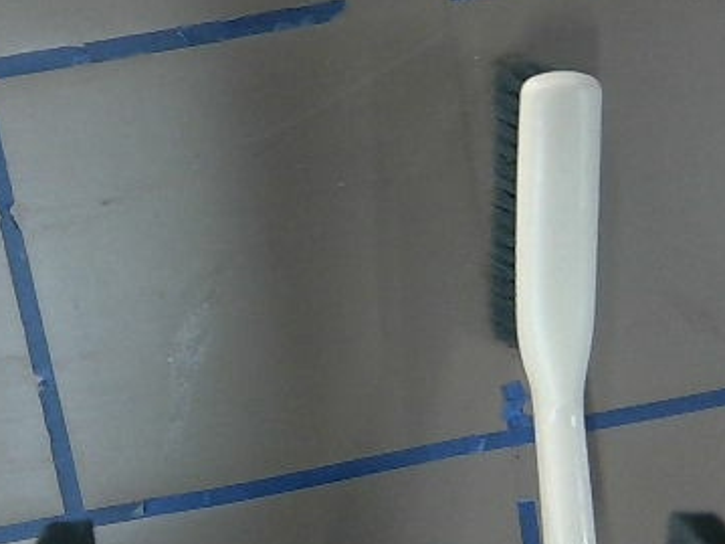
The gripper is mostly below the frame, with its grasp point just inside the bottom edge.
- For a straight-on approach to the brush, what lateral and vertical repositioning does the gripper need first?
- 9.6 cm right / 7.0 cm up
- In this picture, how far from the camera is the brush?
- 42.5 cm
